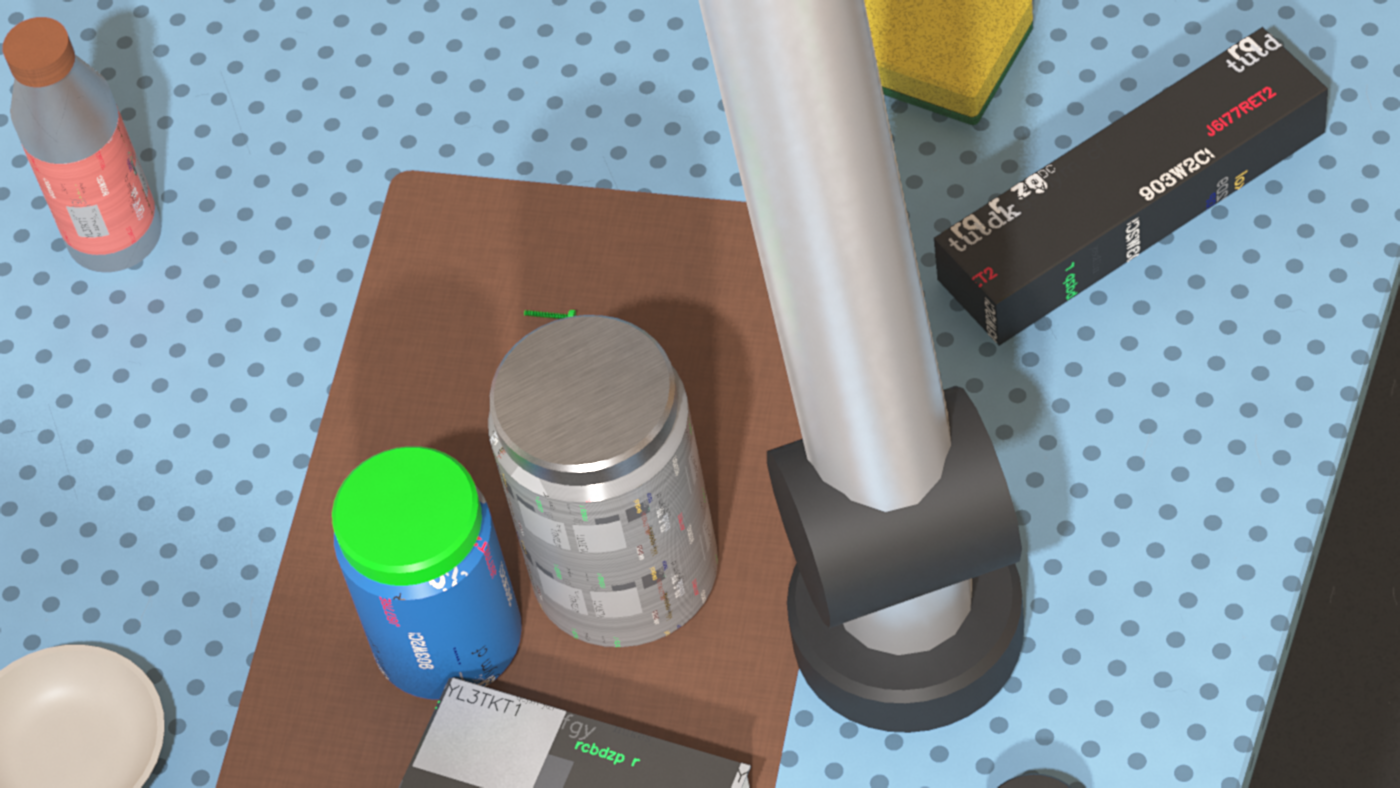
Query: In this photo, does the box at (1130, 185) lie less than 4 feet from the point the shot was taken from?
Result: Nope
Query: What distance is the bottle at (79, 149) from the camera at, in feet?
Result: ~5.5 feet
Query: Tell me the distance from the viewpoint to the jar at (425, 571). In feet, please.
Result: ~4.9 feet
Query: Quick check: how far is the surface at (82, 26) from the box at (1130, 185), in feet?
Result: ~1.8 feet
